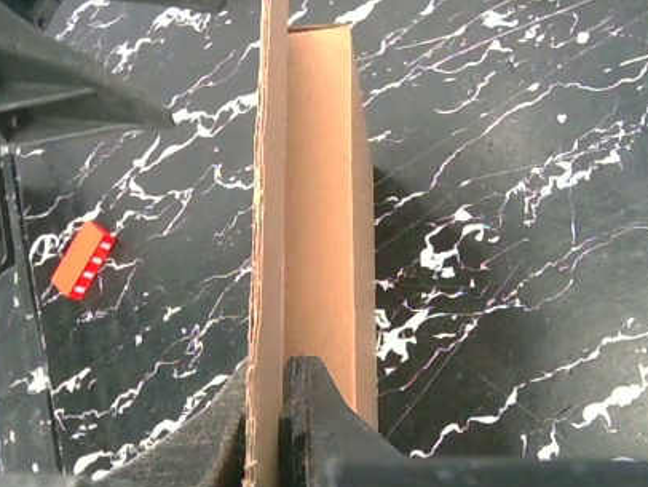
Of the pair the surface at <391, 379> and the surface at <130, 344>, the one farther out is the surface at <130, 344>.
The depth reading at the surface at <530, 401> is 0.31 m.
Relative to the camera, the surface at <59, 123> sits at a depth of 0.29 m.
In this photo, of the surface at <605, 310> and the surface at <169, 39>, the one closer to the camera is the surface at <605, 310>.
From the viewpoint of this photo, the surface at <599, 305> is 0.31 m away.
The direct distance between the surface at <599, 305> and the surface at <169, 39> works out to 0.41 m.
